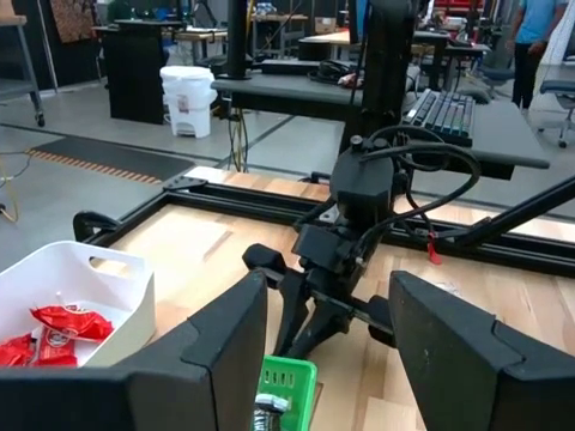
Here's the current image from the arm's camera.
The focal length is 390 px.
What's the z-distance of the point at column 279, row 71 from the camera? Roughly 116.0 cm
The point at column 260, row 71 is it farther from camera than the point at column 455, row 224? Yes
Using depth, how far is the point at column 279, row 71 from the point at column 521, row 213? Roughly 84.2 cm
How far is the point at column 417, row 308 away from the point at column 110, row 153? Roughly 383.5 cm
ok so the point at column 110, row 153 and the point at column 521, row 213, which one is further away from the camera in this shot The point at column 110, row 153
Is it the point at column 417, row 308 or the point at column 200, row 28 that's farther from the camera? The point at column 200, row 28
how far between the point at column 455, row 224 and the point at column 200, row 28 Roughly 471.5 cm
